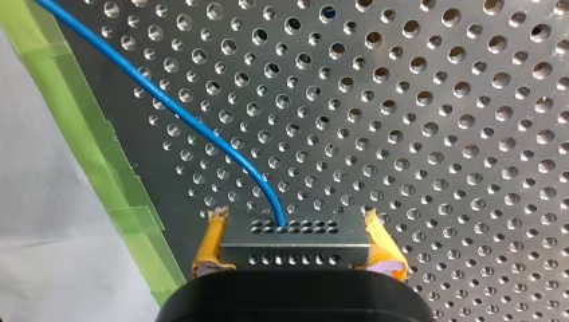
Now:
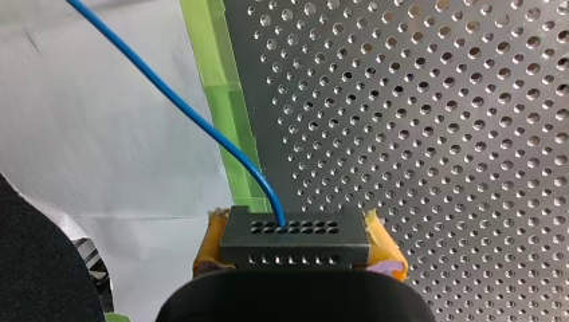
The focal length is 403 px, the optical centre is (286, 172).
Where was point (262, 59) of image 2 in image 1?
[87, 2]
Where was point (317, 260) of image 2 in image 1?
moved
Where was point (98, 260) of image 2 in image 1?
out of view
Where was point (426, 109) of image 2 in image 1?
[340, 53]
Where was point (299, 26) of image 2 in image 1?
out of view
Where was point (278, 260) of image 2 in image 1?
moved
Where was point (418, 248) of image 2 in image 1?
hidden
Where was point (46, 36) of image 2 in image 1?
out of view
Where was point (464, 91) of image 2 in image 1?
[392, 17]
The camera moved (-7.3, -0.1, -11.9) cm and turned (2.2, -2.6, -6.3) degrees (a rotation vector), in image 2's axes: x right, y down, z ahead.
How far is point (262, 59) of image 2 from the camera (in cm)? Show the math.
Same point in image 1: (87, 2)
Lens distortion: small
Corrected for the turn = (87, 2) rotated by (-2.2, 2.6, 6.3) degrees = (130, 4)
Disparity in x = 130 - 262 = -132 px
Pixels from centre = 130 - 286 = -156 px
Depth = (focal length · move right - pixels from centre · move ahead) / disparity = (403 · (-7.3) - (-156) · (-11.9)) / (-132) = (-2941.9 - 1856.4) / (-132) = -4798.3 / (-132) = 36.4 cm
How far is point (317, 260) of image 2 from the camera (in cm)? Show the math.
Same point in image 1: it moved, so can't triangulate
Depth ≈ 10.8 cm
